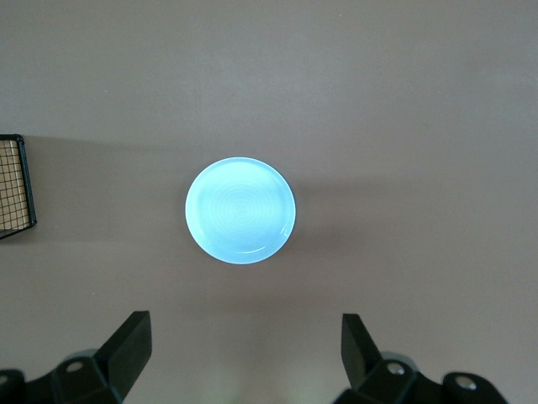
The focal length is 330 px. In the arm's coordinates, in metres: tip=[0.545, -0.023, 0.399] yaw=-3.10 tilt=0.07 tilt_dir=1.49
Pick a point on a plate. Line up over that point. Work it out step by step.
Plate: pixel (240, 210)
Spot straight below the gripper: (264, 194)
Error right in the picture ≈ -0.042 m
Error up in the picture ≈ -0.028 m
Picture right, in the arm's axes = (cos(yaw), sin(yaw)) = (cos(-3.10), sin(-3.10)) = (-0.999, -0.042)
Picture up, in the arm's axes = (-sin(yaw), cos(yaw)) = (0.042, -0.999)
Move = error right * picture right + error up * picture up = -0.042 * (-0.999, -0.042) + (-0.028) * (0.042, -0.999) = (0.041, 0.030) m
New position = tip + move = (0.545, -0.023) + (0.041, 0.030) = (0.586, 0.007) m
Length of the move = sqrt(0.041^2 + 0.030^2) = 0.051 m
Already lined up (within 0.02 m)? 0.051 >= 0.02, so no
